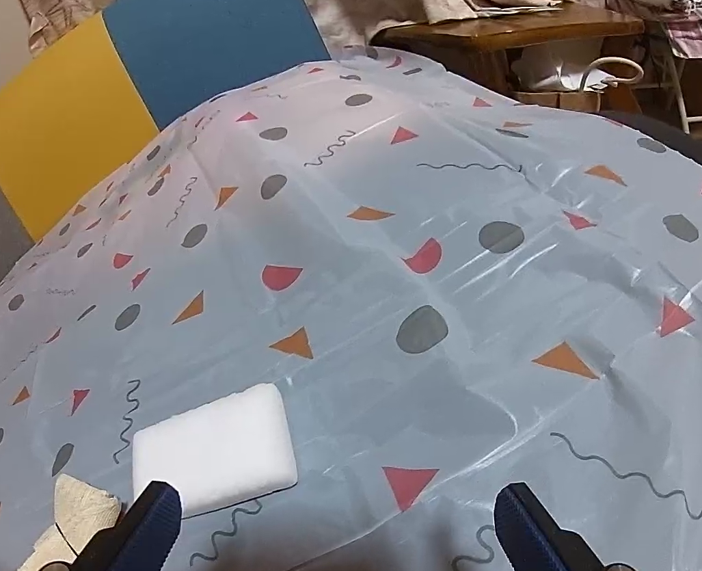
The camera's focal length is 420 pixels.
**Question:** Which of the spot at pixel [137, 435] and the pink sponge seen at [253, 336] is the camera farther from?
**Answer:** pink sponge not visible

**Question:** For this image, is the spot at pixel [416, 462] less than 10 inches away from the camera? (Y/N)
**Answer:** Y

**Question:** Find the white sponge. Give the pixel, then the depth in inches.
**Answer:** [213, 453], 7.6 inches

